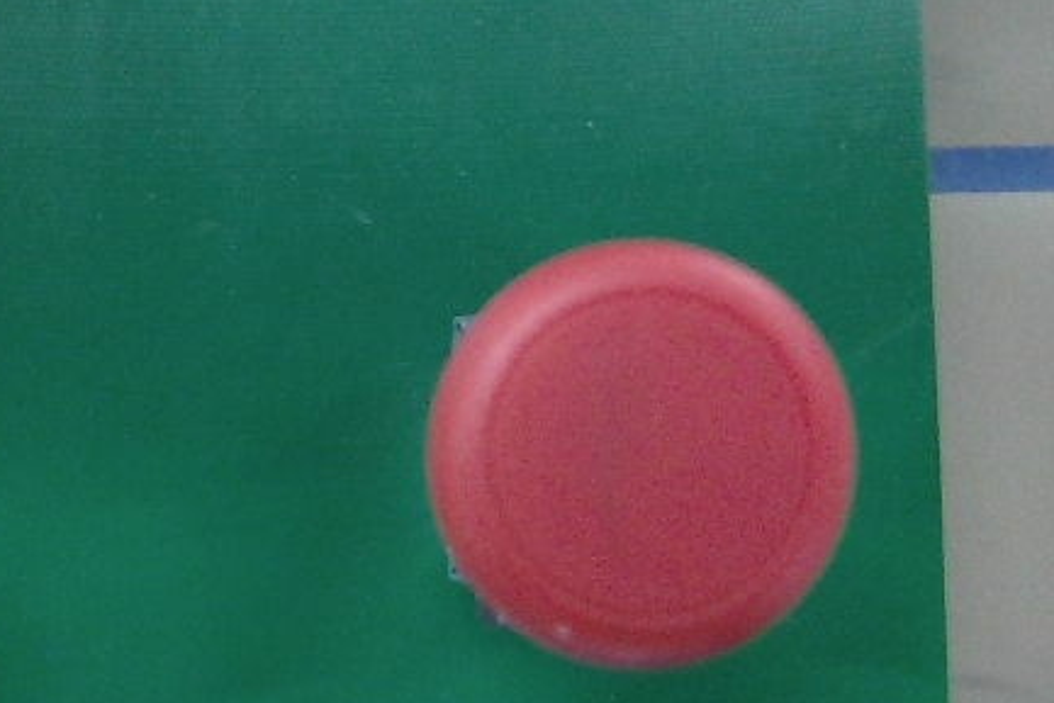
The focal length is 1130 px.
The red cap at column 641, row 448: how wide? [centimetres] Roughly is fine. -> 6 cm
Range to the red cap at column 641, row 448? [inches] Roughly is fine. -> 6 in
